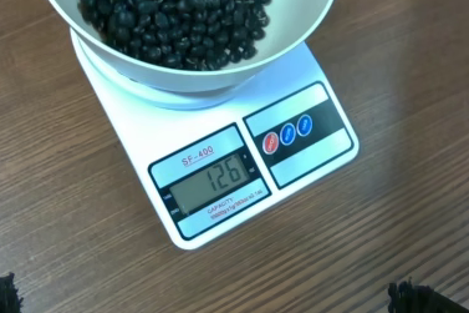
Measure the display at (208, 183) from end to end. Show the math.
Real size ≈ 5.0 cm
Opposite edges: (177, 201), (242, 165)
Apparent size = √((242 − 177)² + (201 − 165)²) = 74 px
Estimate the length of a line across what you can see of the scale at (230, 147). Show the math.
Real size ≈ 15.0 cm
Opposite edges: (123, 145), (307, 48)
Apparent size = √((307 − 123)² + (145 − 48)²) = 208 px
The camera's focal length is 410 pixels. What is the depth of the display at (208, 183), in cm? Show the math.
Distance from the camera = focal length × real size ÷ apparent size = 410 × 5.0 ÷ 74 = 27.7 cm
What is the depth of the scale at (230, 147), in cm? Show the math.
Distance from the camera = focal length × real size ÷ apparent size = 410 × 15.0 ÷ 208 = 29.6 cm
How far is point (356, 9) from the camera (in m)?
0.340
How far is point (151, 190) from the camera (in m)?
0.261
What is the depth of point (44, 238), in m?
0.263
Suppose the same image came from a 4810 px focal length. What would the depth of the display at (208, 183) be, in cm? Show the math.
Distance from the camera = focal length × real size ÷ apparent size = 4810 × 5.0 ÷ 74 = 325.0 cm
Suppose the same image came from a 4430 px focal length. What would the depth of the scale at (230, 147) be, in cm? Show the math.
Distance from the camera = focal length × real size ÷ apparent size = 4430 × 15.0 ÷ 208 = 319.5 cm
